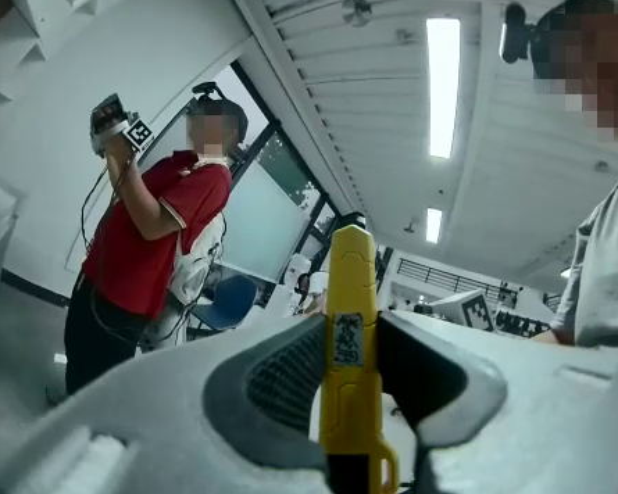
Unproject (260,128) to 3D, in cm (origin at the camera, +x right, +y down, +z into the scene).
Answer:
(-62.6, -138.5, 227.4)

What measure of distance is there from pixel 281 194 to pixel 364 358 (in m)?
2.95

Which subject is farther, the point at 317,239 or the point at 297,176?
the point at 317,239

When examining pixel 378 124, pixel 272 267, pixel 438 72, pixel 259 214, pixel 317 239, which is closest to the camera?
pixel 438 72

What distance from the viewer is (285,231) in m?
3.23

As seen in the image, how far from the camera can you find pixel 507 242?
2.54m

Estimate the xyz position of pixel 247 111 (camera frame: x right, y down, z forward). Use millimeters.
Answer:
(-742, -1474, 2062)

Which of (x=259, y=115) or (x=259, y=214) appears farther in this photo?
(x=259, y=214)

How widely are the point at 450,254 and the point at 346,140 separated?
3467 millimetres

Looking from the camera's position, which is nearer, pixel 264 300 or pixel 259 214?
pixel 259 214

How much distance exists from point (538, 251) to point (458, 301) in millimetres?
4151

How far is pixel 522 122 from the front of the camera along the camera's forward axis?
97.2cm

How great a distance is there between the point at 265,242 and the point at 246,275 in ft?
1.73

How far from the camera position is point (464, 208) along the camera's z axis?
8.028 ft

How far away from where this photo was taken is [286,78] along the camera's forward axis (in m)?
1.76

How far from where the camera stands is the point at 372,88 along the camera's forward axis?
1579mm

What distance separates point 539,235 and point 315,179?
367.4 cm

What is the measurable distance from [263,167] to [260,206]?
1.633 ft

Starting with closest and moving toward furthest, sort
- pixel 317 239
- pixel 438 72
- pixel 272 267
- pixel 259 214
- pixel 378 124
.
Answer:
1. pixel 438 72
2. pixel 378 124
3. pixel 259 214
4. pixel 272 267
5. pixel 317 239

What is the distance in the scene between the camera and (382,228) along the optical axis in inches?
185.01

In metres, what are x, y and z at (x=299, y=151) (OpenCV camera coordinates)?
(-0.173, -1.353, 2.834)

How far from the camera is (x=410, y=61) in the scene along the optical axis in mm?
1146

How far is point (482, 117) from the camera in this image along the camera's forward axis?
3.455ft
